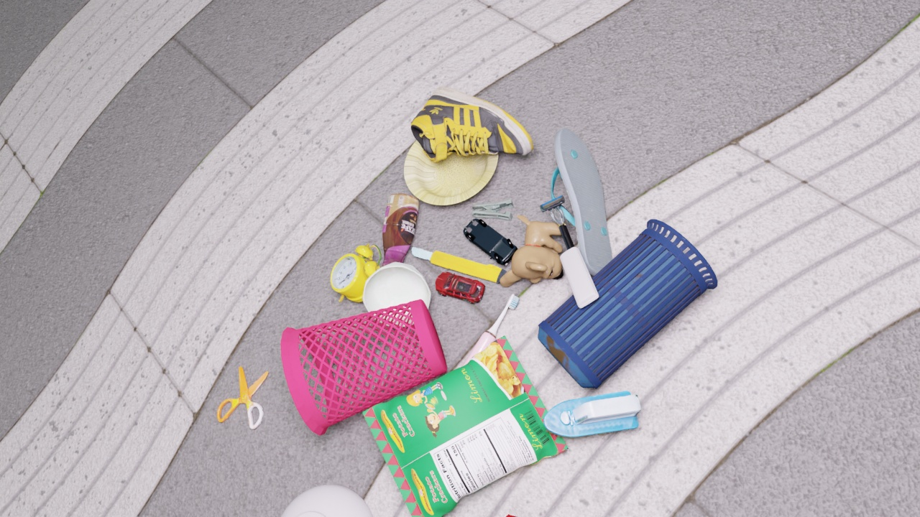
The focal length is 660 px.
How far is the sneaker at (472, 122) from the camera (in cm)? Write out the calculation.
Edge pixels: (413, 135), (523, 126)
True size across the view ≈ 19.9 cm
Size in pixels = sqrt((523 - 413)^2 + (135 - 126)^2) = 110 px
Distance from the camera = focal length * true size / size in pixels = 660 * 19.9 / 110 = 119.4 cm
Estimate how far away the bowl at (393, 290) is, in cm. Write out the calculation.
Edge pixels: (363, 292), (431, 292)
True size across the view ≈ 11.9 cm
Size in pixels = 431 - 363 = 68 px
Distance from the camera = focal length * true size / size in pixels = 660 * 11.9 / 68 = 115.5 cm
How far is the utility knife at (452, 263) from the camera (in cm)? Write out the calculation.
Edge pixels: (410, 251), (502, 275)
True size across the view ≈ 16.9 cm
Size in pixels = sqrt((502 - 410)^2 + (275 - 251)^2) = 95 px
Distance from the camera = focal length * true size / size in pixels = 660 * 16.9 / 95 = 117.4 cm
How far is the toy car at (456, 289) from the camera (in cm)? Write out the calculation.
Edge pixels: (435, 280), (483, 294)
True size across the view ≈ 8.7 cm
Size in pixels = sqrt((483 - 435)^2 + (294 - 280)^2) = 50 px
Distance from the camera = focal length * true size / size in pixels = 660 * 8.7 / 50 = 114.8 cm
